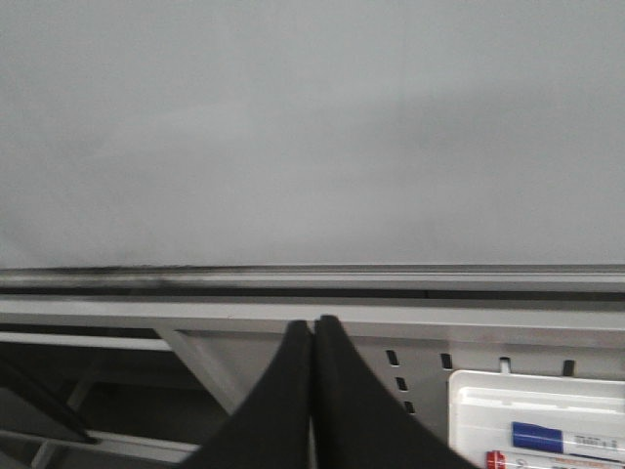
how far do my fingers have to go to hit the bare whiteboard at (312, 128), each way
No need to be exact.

Estimate: 0 cm left, 3 cm up and 12 cm forward.

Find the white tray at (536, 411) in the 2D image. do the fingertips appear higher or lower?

In the 2D image, the fingertips appear higher than the white tray at (536, 411).

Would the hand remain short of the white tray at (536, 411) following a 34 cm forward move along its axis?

no

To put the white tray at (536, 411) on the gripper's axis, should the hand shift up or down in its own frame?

To aim directly at the white tray at (536, 411), the end effector must shift, in its own frame, down.

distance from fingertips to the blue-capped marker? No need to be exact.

28 cm.

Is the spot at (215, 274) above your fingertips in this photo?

Yes.

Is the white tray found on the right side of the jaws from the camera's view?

yes

